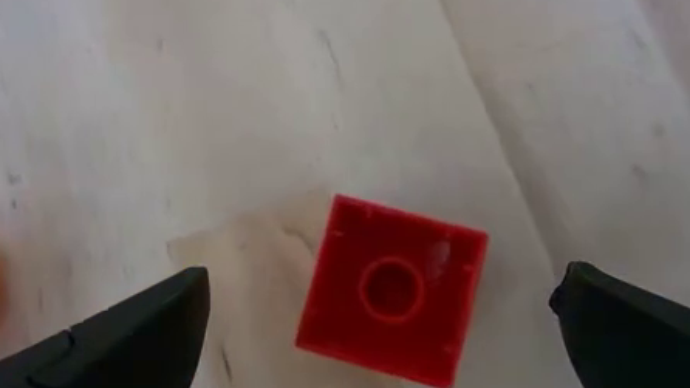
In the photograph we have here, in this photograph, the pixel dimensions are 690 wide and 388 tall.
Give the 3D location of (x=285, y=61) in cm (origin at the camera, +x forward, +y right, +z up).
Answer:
(12.9, -1.5, 3.4)

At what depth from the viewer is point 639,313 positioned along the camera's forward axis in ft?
0.26

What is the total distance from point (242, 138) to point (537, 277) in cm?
8.0

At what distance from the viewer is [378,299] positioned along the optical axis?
10.2 centimetres

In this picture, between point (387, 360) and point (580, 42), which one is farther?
point (580, 42)

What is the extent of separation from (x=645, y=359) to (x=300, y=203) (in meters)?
0.08

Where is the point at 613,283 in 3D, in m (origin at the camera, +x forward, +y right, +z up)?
(0.094, 0.050, -0.017)

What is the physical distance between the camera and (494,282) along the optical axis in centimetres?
12.0

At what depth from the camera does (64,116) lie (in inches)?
5.11

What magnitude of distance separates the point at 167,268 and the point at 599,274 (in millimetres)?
97

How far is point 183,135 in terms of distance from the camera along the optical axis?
0.13 meters

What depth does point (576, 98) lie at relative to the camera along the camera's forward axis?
0.12 meters

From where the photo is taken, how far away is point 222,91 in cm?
12.9

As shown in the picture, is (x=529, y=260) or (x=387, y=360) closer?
(x=387, y=360)

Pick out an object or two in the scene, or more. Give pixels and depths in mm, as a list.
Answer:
- red block (389, 288): 102 mm

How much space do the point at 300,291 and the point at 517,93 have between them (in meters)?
0.07

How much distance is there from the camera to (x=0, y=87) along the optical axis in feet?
0.43

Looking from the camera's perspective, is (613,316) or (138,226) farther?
(138,226)
